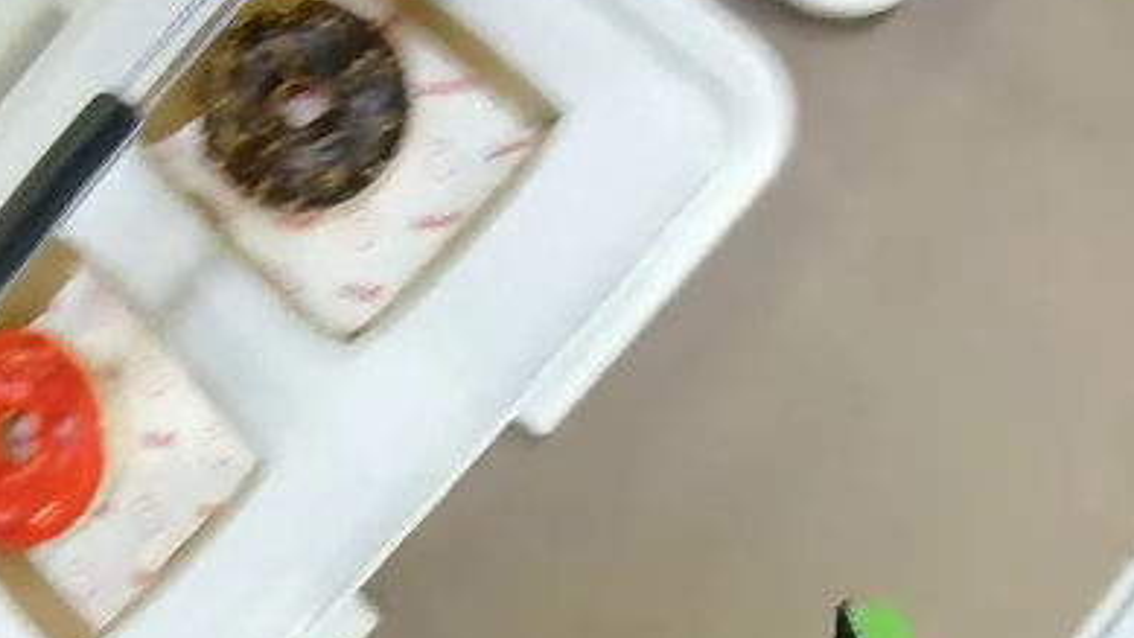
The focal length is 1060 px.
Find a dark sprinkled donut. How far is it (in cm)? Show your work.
Position in the image: (304, 83)
Opposite edges: (202, 136), (404, 80)
Size in the image = √((404 - 202)² + (136 - 80)²) = 210 px
True size ≈ 8.9 cm
Distance from the camera = focal length · true size / size in the image = 1060 · 8.9 / 210 = 44.9 cm
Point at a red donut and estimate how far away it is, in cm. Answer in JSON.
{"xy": [18, 432], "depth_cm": 43.7}
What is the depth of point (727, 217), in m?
0.420
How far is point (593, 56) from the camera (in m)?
0.439
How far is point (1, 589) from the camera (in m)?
0.431
